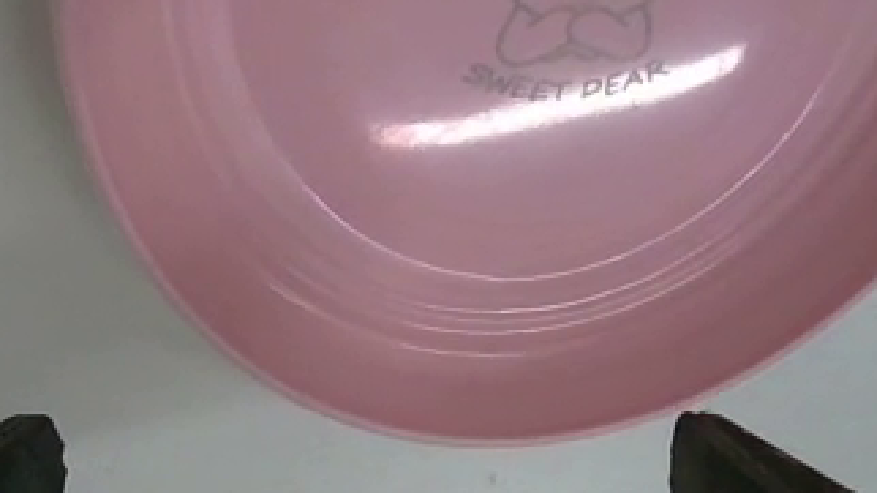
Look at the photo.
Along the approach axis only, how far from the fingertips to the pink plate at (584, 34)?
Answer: 9.6 centimetres.
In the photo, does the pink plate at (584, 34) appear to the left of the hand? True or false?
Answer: False.
